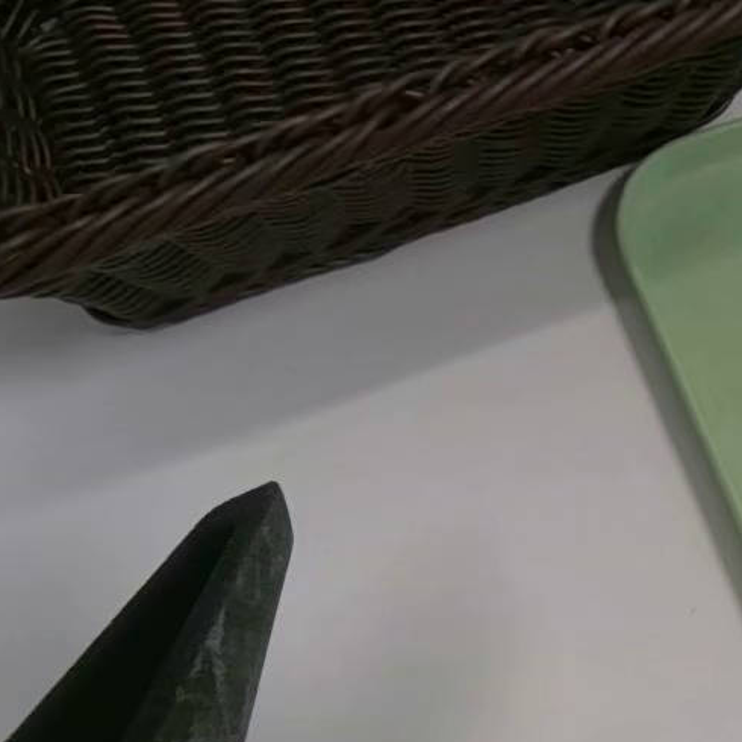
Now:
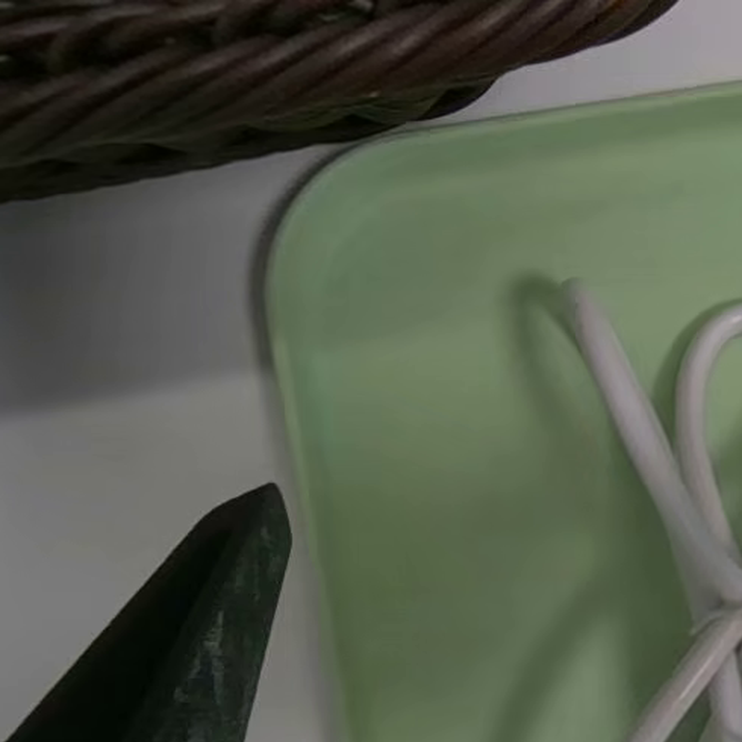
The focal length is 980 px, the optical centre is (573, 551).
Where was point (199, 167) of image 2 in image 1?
[549, 192]
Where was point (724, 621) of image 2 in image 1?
out of view
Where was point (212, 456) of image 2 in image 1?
[593, 359]
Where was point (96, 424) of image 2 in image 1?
[512, 355]
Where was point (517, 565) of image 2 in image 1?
out of view
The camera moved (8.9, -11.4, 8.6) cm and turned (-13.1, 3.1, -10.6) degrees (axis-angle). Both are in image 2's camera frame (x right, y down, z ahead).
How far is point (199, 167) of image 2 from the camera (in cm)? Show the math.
Match in image 1: (549, 192)
Lens distortion: small
Corrected for the turn = (549, 192) rotated by (13.1, -3.1, 10.6) degrees = (587, -93)
Disparity in x = 587 - 199 = 388 px
Pixels from centre = 587 - 573 = 14 px
Depth = (focal length * move right - pixels from centre * move ahead) / disparity = (980 * 8.9 - 14 * 8.6) / 388 = (8722 - 120.4) / 388 = 8601.6 / 388 = 22.2 cm
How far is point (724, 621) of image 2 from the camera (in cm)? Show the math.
Match in image 1: out of view, so can't triangulate
Estimated depth ≈ 18.0 cm
